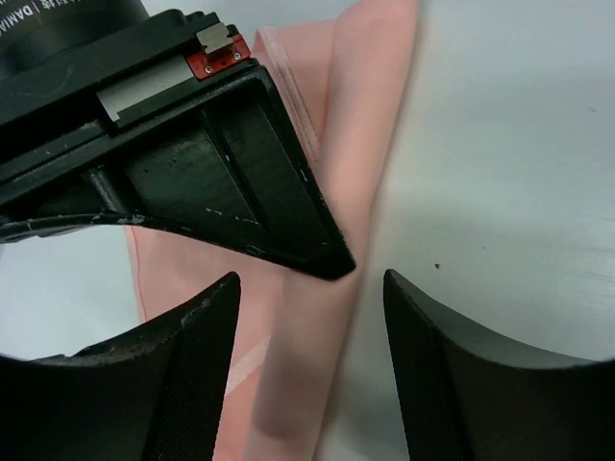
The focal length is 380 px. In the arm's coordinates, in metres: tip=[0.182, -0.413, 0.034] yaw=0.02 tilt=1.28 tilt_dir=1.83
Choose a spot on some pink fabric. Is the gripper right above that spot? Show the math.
Pink fabric: pixel (338, 71)
Going straight down, the gripper lands at: (308, 279)
Error right in the picture ≈ 0.015 m
Error up in the picture ≈ 0.095 m
Picture right, in the arm's axes = (cos(yaw), sin(yaw)) = (cos(0.02), sin(0.02)) = (1.000, 0.020)
Picture up, in the arm's axes = (-sin(yaw), cos(yaw)) = (-0.020, 1.000)
Move = error right × picture right + error up × picture up = 0.015 × (1.000, 0.020) + 0.095 × (-0.020, 1.000) = (0.013, 0.095) m
Target = tip + move = (0.182, -0.413) + (0.013, 0.095) = (0.195, -0.318) m
Length of the move = √(0.013² + 0.095²) = 0.096 m
Lined up (within 0.02 m)? 0.096 ≥ 0.02, so no
